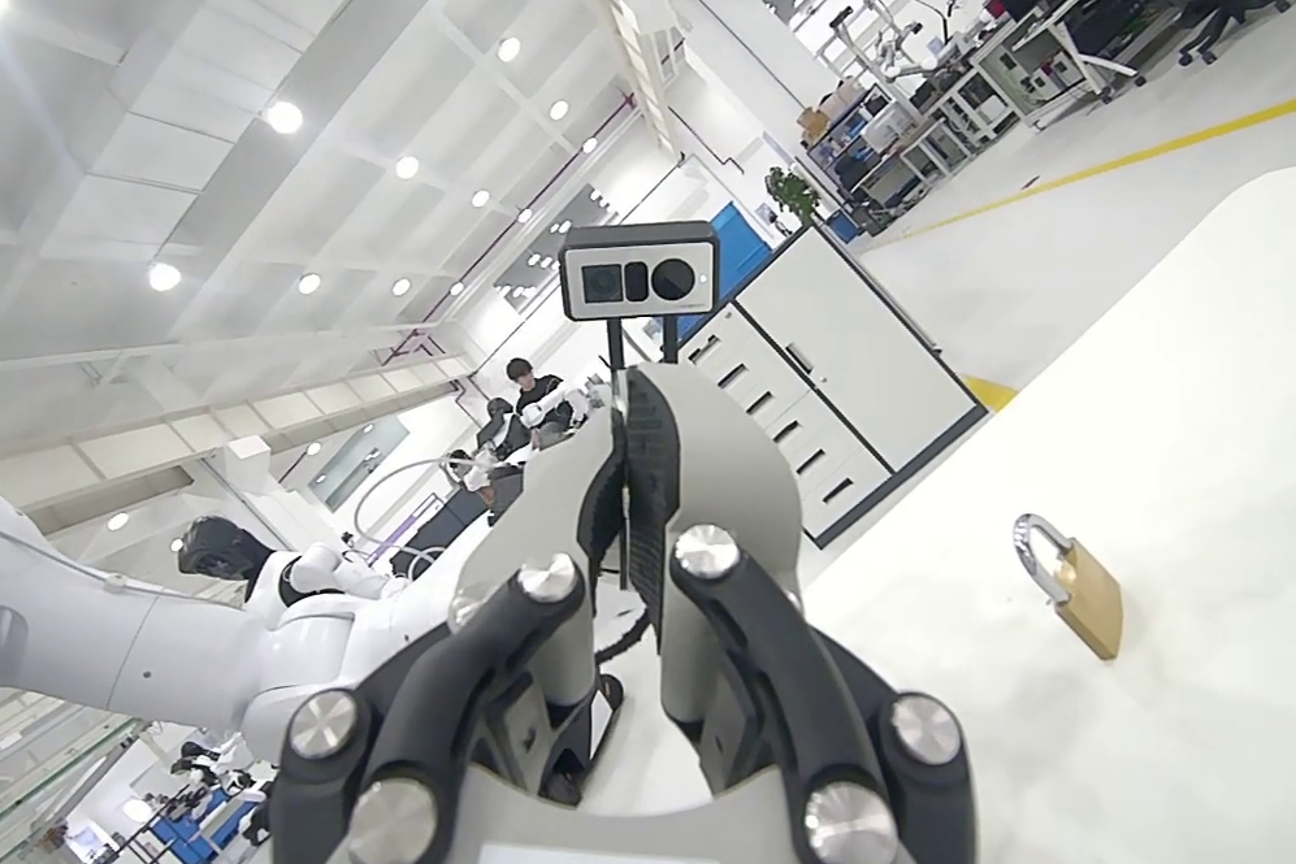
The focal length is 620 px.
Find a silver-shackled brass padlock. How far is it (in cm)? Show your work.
Location: (1070, 585)
Edges: (1015, 521), (1121, 634)
Size in pixels = sqrt((1121 - 1015)^2 + (634 - 521)^2) = 155 px
Real size: about 6.4 cm
Distance from the camera = focal length * real size / size in pixels = 620 * 6.4 / 155 = 25.6 cm
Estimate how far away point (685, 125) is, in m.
5.852
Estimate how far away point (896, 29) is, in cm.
543.7
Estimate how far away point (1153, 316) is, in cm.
41.7
